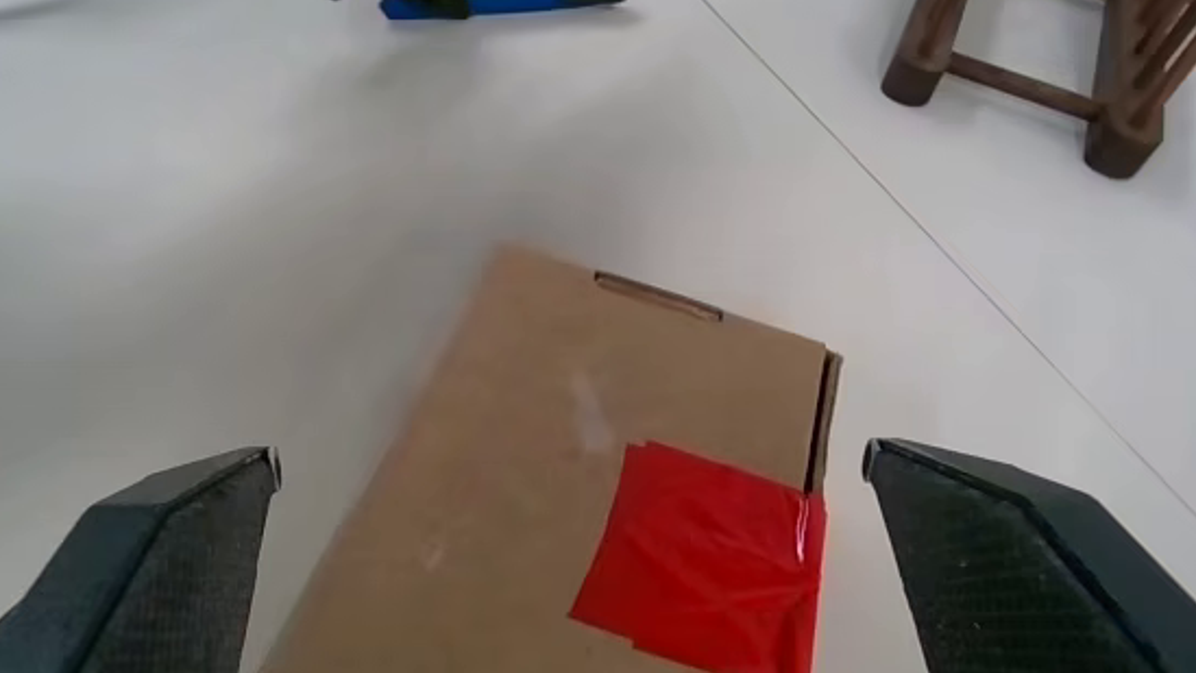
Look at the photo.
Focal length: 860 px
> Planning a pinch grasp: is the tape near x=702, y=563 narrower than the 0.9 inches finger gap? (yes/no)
no
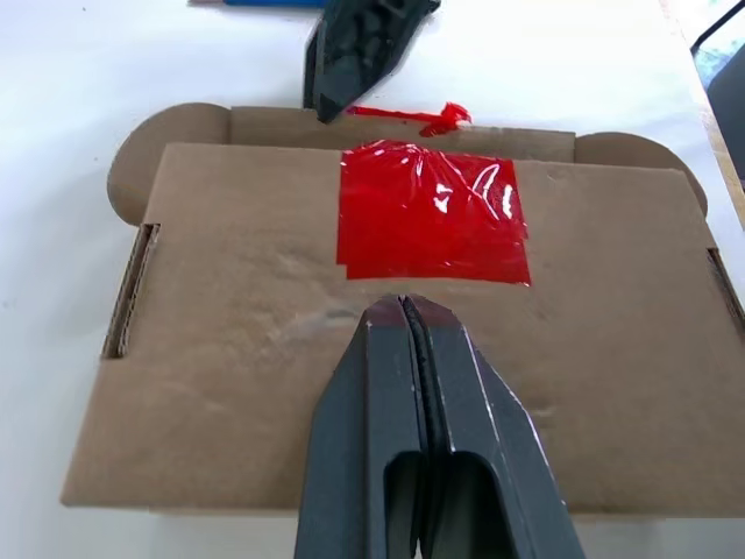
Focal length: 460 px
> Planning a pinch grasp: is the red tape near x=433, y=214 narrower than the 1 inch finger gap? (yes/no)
no
